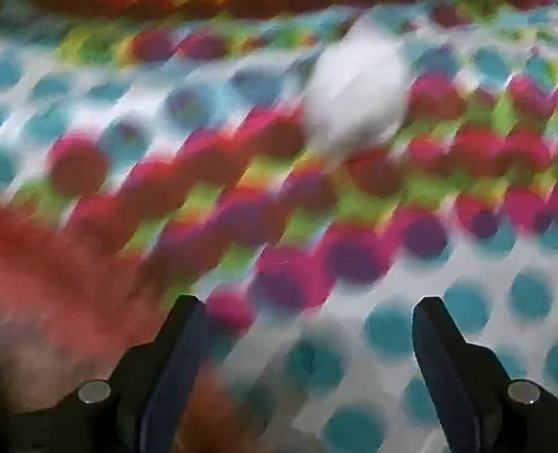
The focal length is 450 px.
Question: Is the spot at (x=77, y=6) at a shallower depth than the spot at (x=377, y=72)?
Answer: no

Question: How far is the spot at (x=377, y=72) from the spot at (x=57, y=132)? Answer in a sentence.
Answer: It comes to 15.7 centimeters.

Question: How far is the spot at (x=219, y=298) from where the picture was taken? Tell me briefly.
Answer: Roughly 18.5 centimeters.

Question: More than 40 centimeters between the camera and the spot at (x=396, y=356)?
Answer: no

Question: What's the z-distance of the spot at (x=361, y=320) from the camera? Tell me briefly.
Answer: Depth: 18.1 centimeters.

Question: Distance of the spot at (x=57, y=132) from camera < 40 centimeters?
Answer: yes

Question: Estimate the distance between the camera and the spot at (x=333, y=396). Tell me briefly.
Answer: Estimated at 17.1 centimeters.

